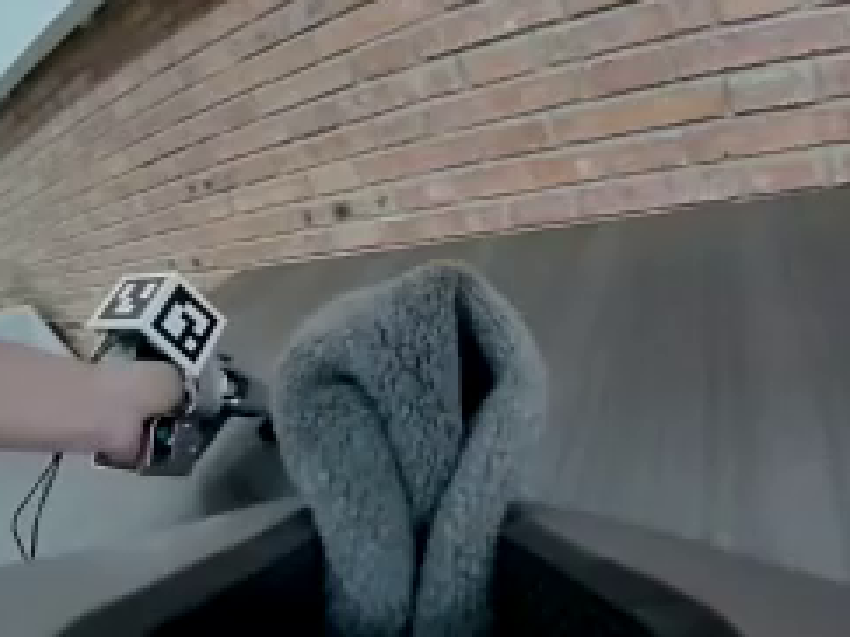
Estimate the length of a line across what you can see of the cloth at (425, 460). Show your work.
Real span ~ 4.8 cm
Edge pixels: (276, 425), (518, 482)
Span in pixels = sqrt((518 - 276)**2 + (482 - 425)**2) = 249 px
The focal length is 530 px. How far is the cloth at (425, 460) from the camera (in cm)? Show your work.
Distance = focal length * real span / span in pixels = 530 * 4.8 / 249 = 10.2 cm
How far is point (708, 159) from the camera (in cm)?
68.9
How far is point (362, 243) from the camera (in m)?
1.025
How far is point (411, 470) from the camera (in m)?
0.097
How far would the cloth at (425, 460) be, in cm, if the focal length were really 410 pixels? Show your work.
Distance = focal length * real span / span in pixels = 410 * 4.8 / 249 = 7.9 cm
